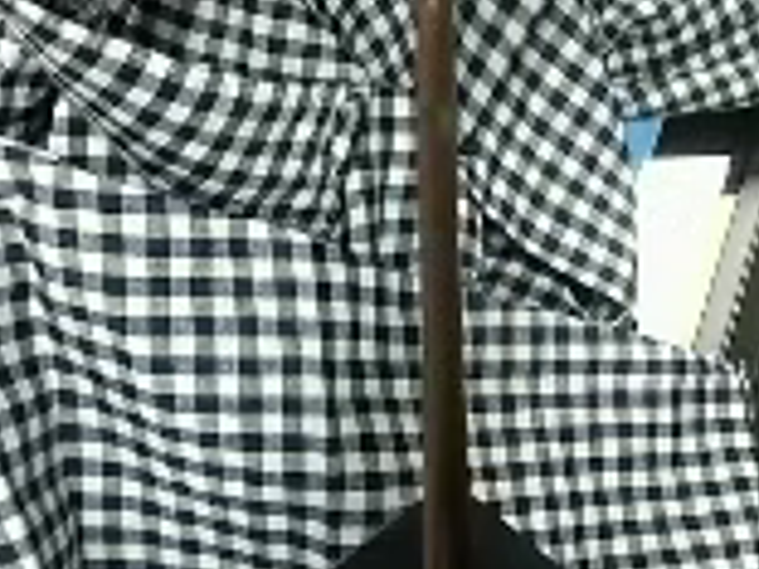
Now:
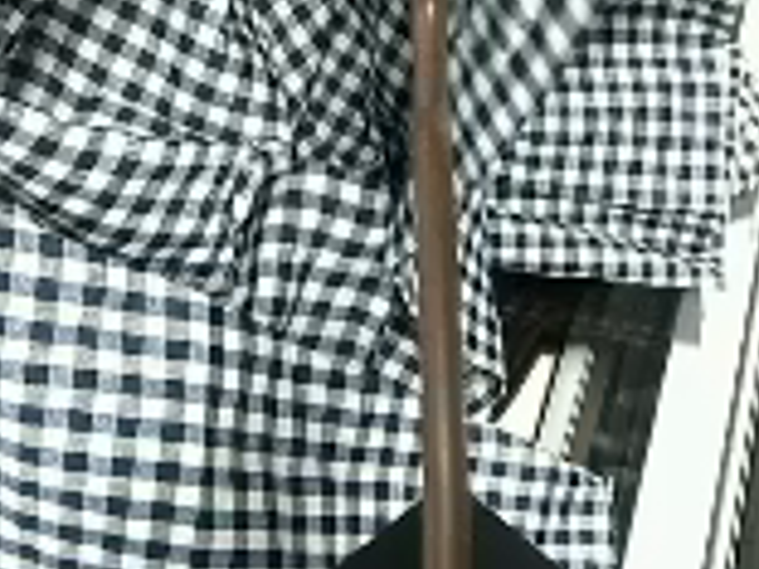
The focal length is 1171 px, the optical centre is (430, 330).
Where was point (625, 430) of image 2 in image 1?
out of view
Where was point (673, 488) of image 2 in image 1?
out of view
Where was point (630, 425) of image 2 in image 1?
out of view
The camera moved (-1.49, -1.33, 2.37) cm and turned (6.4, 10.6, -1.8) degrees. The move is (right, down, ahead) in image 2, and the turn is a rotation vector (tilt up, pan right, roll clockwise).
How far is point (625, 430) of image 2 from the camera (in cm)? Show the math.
Match in image 1: out of view, so can't triangulate
Estimated depth ≈ 42.9 cm
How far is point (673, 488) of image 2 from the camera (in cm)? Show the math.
Match in image 1: out of view, so can't triangulate
Estimated depth ≈ 42.3 cm
